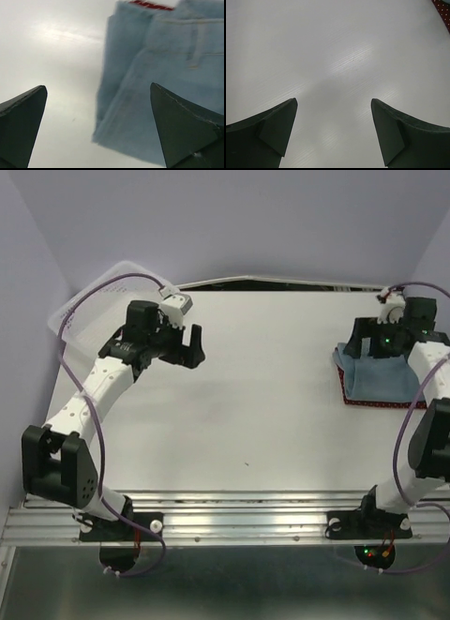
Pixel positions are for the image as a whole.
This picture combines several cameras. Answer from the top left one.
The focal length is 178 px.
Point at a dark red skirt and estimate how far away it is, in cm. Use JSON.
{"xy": [151, 3], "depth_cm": 26.9}
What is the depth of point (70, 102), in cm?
30.7
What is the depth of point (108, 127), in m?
0.26
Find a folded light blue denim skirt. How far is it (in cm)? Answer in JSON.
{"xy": [176, 68], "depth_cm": 24.1}
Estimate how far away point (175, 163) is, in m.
0.10
